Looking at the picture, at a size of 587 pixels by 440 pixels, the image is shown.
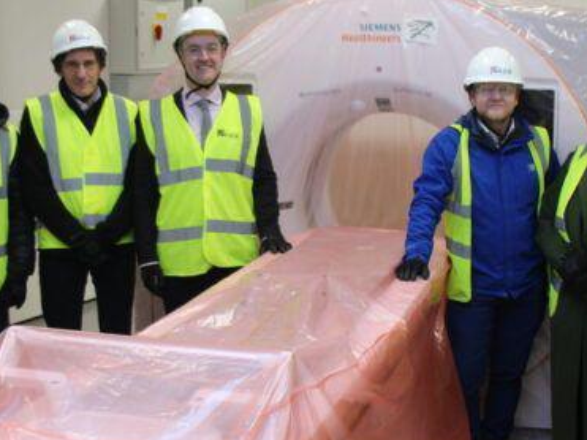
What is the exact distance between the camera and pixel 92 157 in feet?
10.5

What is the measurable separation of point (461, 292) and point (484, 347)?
200mm

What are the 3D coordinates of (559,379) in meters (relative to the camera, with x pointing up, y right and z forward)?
(-0.46, 0.77, 3.06)

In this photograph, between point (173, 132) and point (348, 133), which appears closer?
point (173, 132)

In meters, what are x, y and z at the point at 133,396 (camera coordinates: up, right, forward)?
(-0.33, -0.29, 2.01)

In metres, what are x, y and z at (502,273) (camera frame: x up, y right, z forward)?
(-0.16, 0.62, 3.13)

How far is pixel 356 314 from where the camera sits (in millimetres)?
2541

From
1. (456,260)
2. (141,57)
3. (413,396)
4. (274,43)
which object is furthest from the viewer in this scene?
(141,57)

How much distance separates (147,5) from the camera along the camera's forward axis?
5.60m

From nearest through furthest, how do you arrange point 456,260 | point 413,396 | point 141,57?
point 413,396
point 456,260
point 141,57

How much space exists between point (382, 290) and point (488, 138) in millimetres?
642

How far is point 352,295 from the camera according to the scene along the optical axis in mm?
2671

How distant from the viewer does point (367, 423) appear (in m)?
2.24

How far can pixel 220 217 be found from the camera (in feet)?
10.8

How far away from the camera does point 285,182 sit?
388cm

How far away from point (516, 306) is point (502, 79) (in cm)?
68

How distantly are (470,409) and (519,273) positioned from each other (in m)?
0.47

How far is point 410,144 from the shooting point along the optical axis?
4.15 m

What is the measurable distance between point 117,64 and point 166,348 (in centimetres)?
376

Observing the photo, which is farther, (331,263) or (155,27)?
(155,27)

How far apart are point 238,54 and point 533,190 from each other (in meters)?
1.22

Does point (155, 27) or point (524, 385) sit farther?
point (155, 27)

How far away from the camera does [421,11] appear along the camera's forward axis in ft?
11.6
